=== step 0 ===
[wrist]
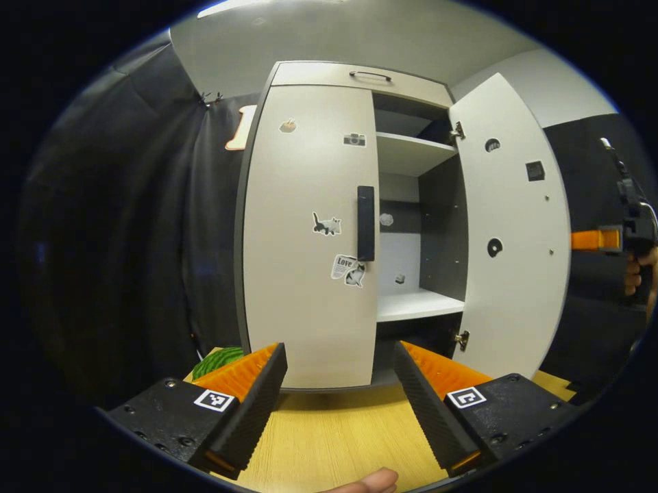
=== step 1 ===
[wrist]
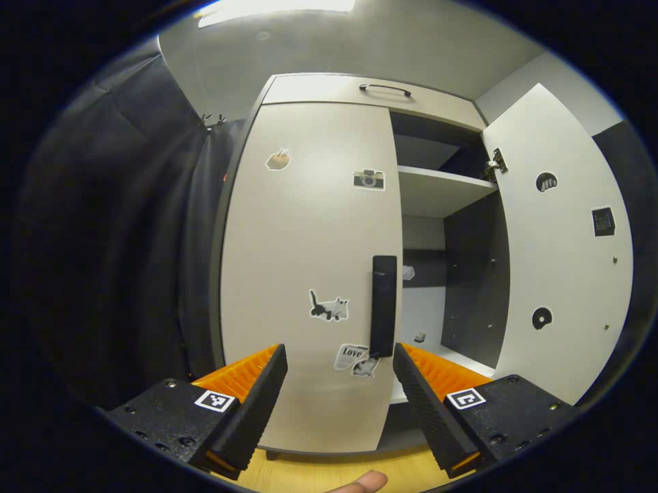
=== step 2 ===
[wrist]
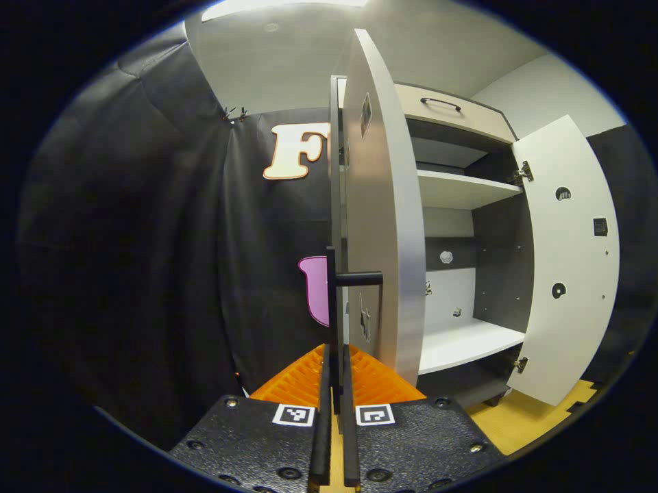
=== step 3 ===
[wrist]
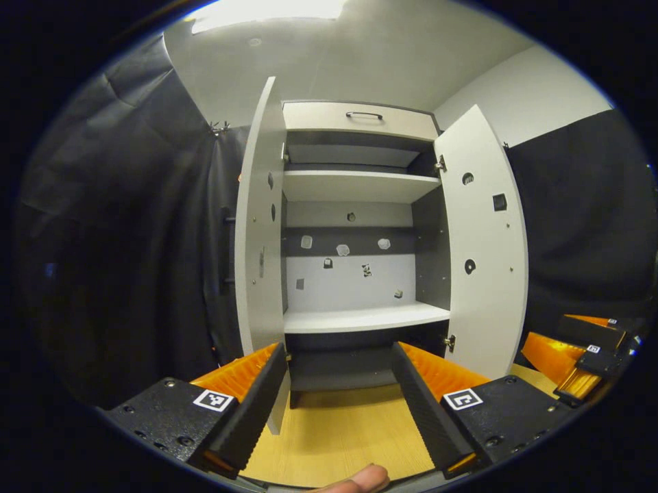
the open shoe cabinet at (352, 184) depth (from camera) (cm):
27.4
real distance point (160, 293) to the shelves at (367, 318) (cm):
32.6
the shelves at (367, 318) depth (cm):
25.0
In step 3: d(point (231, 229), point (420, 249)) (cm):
34.5
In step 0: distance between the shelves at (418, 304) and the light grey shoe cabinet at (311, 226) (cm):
33.8
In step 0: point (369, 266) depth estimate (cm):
39.3
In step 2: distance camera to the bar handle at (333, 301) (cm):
10.4
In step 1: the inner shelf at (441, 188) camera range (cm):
38.8
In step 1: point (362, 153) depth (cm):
30.9
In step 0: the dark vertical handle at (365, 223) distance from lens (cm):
35.8
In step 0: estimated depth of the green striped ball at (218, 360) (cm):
50.9
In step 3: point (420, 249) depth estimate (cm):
32.6
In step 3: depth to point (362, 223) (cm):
35.1
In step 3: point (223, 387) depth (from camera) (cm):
7.2
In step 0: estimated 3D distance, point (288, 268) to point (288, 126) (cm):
32.1
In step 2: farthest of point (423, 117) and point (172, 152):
point (172, 152)
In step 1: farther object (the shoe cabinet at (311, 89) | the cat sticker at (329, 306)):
shoe cabinet
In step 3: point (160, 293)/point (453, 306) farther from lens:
point (160, 293)
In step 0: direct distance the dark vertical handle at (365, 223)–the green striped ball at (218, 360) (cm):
59.8
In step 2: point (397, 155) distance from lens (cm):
9.4
